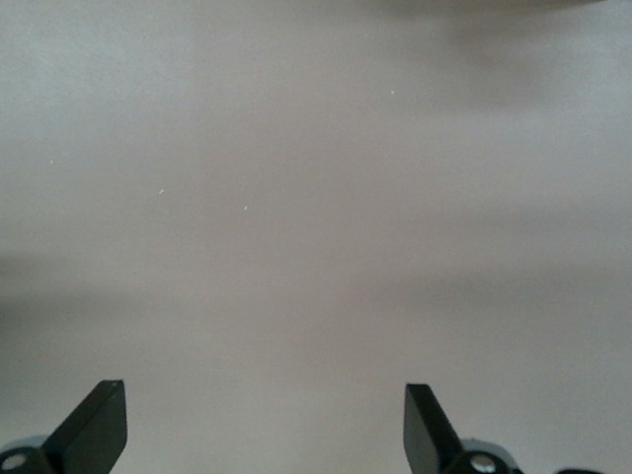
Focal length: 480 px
The distance from the camera to point 416,443 comes out to 14 cm.
The camera sees point 487,195 at a depth of 56 cm.
The z-distance from the camera to point 497,73 is 52 cm.
Straight-line distance, point 497,73 to point 302,297: 34 cm.
The range from the camera to point 401,39 is 51 cm.
Relative to the camera, point 302,297 sits at a depth of 58 cm.
Seen from the camera, point 34,243 lies at a depth of 56 cm.
In camera coordinates, point 624,236 has a depth of 57 cm.
